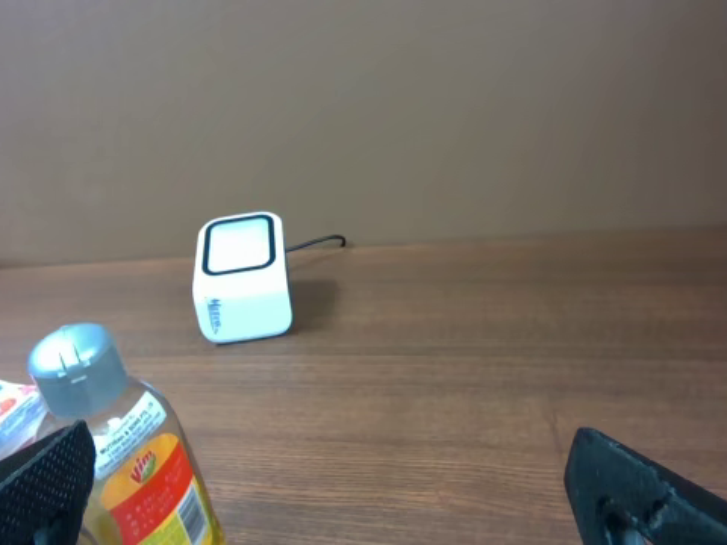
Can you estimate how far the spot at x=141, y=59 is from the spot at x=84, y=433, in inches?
22.7 in or so.

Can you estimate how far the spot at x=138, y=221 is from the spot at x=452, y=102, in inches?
17.1 in or so.

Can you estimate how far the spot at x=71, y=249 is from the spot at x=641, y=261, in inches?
28.7 in or so.

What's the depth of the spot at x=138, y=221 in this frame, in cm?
Estimated at 65.1 cm.

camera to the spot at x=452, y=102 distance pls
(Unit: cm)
Roughly 54.1 cm from the viewpoint.

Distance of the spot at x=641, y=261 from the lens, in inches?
Depth: 20.6 in.

